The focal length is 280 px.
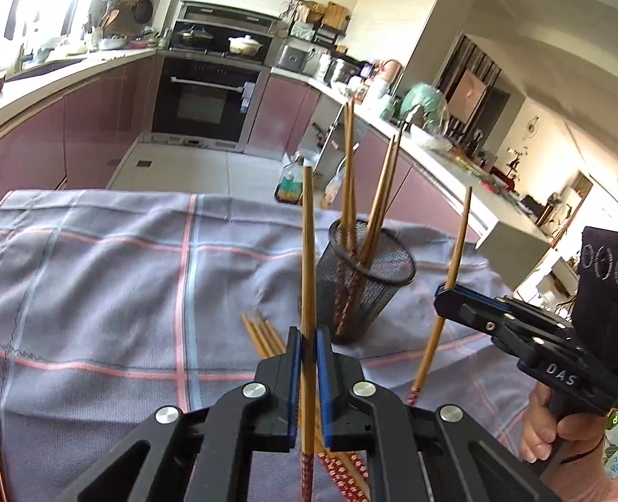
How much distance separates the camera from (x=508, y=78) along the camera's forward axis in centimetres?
289.6

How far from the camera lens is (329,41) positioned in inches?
86.18

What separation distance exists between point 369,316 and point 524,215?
1.251 metres

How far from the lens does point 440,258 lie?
500mm

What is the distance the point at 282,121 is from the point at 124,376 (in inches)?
93.10

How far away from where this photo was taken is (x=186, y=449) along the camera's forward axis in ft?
0.199

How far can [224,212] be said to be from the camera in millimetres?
364

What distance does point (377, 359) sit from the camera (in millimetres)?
278

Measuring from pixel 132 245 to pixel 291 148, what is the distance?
2.224m

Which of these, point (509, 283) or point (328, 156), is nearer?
point (509, 283)

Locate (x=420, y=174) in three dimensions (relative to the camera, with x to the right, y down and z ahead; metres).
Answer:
(0.410, -0.284, 0.964)

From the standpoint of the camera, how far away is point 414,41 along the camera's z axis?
1.360 metres

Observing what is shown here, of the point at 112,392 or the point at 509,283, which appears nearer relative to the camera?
the point at 112,392

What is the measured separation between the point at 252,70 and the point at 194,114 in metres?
0.581

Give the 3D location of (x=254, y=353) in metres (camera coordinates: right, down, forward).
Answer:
(-0.048, 0.091, 0.236)

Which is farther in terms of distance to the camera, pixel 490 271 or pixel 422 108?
pixel 422 108

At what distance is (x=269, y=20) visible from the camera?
6.227 feet

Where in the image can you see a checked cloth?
(121, 278)
